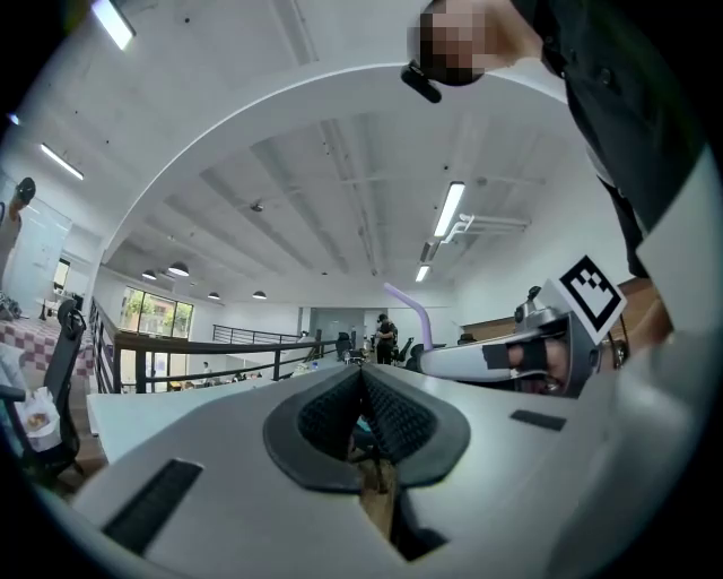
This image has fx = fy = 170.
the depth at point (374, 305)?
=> The camera depth at point (374, 305) is 617 centimeters.
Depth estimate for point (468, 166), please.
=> Point (468, 166) appears at a camera distance of 177 centimeters.
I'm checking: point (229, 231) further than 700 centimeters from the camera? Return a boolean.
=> false
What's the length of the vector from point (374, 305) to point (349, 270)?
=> The vector from point (374, 305) to point (349, 270) has a length of 164 centimeters.
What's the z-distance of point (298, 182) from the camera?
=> In camera coordinates, point (298, 182) has a depth of 260 centimeters.
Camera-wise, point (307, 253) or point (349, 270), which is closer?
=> Comparing how far point (307, 253) and point (349, 270) are from the camera, the nearer is point (307, 253).
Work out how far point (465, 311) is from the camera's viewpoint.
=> From where the picture was taken, point (465, 311) is about 491 centimeters away.
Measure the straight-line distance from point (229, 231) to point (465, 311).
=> Measured point to point, point (229, 231) and point (465, 311) are 743 centimeters apart.
